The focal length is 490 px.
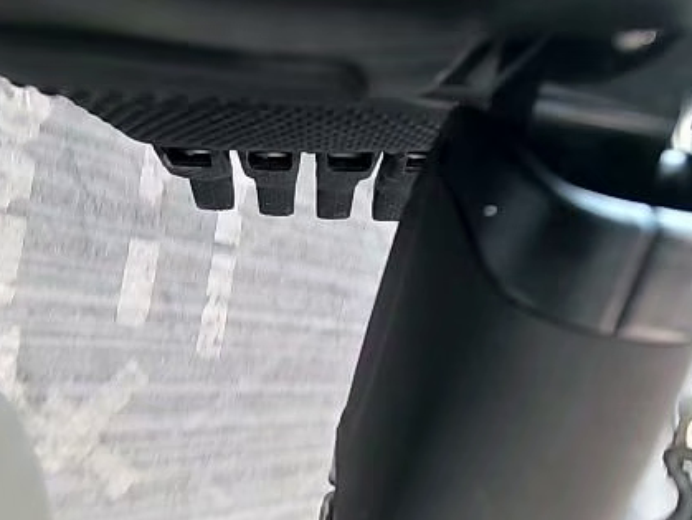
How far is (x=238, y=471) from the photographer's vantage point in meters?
0.735

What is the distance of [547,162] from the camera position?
0.049 metres

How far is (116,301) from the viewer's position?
2.010ft

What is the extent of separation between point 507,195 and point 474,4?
0.016m

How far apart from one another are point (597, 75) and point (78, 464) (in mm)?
691

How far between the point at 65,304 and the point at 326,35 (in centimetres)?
62.6

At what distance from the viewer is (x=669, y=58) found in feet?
0.157

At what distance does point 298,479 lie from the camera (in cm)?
81.5

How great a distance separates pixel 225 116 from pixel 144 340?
24.71 inches

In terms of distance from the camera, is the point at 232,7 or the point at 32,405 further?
the point at 32,405

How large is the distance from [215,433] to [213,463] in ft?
0.146

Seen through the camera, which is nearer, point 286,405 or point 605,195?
point 605,195

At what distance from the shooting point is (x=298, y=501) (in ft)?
2.675

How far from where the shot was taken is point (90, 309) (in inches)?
23.26

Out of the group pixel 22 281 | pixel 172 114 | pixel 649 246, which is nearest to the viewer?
pixel 649 246

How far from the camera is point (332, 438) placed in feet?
2.850

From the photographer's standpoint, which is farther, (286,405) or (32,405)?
(286,405)

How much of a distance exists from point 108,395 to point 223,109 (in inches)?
24.94

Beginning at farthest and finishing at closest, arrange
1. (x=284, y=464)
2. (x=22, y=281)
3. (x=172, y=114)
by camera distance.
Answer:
(x=284, y=464), (x=22, y=281), (x=172, y=114)

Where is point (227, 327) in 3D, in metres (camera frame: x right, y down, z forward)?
(-0.175, 0.102, 0.724)

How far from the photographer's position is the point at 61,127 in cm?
56.6

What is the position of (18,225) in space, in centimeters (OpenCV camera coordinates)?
(-36.3, -3.9, 53.7)

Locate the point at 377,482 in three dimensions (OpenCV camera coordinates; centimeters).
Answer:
(0.4, 2.7, 5.9)
